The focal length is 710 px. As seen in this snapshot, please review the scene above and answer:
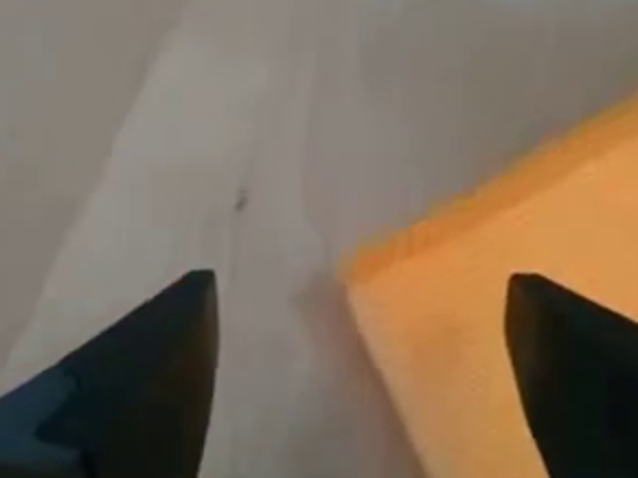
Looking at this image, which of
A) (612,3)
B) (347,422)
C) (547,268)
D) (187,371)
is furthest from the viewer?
(612,3)

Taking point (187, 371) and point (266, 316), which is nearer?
point (187, 371)

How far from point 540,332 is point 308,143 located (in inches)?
2.83

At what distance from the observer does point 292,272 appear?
5.44 inches

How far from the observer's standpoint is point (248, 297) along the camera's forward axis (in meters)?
0.13

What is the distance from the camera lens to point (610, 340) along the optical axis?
0.278ft

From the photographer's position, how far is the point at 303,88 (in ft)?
0.50

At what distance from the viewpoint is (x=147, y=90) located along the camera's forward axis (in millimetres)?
140

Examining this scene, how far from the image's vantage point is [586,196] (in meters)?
0.16

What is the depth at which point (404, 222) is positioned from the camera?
0.15 m

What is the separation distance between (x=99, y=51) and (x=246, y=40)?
0.03 m

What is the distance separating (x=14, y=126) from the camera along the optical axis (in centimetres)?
12.9

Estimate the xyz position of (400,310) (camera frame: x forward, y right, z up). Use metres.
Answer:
(0.143, 0.016, -0.014)

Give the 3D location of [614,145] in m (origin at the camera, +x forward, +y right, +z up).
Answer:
(0.170, 0.070, 0.022)

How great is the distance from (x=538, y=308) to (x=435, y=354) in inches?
1.92

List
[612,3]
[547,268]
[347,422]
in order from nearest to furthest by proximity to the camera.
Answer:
[347,422] < [547,268] < [612,3]

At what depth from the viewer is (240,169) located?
14.1cm

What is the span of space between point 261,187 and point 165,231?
0.071 ft

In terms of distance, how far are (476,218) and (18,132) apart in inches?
3.70

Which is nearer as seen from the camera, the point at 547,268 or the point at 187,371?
the point at 187,371

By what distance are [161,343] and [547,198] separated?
0.345 feet

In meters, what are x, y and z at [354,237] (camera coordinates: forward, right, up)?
(0.145, 0.007, 0.000)

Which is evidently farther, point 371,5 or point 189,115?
point 371,5
